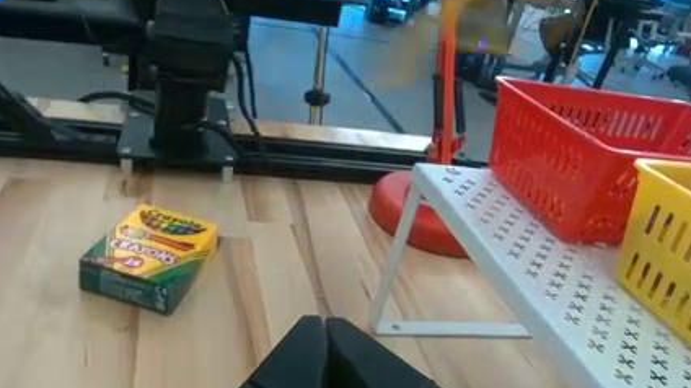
- Set the gripper width for the yellow-and-green crayon box: how wide is it?
- about 79 mm
- Range to the yellow-and-green crayon box?
- about 386 mm
